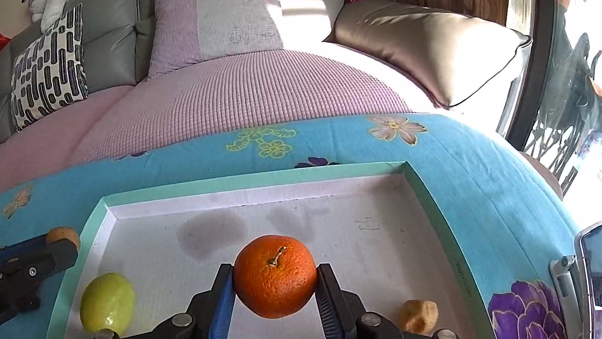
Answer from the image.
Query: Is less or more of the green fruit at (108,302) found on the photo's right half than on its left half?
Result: less
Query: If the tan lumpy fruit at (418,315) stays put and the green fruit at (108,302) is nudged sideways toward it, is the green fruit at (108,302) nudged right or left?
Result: right
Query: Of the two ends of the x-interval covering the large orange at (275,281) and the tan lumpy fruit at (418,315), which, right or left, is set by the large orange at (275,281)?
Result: left
